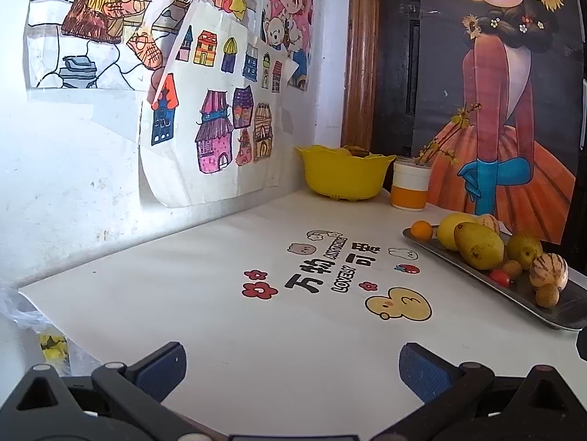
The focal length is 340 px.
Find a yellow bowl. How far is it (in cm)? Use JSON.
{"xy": [336, 174], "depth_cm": 63.6}
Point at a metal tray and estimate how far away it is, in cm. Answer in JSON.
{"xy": [571, 314], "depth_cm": 26.4}
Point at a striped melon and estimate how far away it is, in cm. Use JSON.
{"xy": [549, 267], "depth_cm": 29.3}
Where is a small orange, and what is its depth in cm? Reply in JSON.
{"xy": [421, 229], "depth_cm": 44.8}
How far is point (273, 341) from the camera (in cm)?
22.4
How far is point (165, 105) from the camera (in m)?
0.31
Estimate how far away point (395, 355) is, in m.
0.22
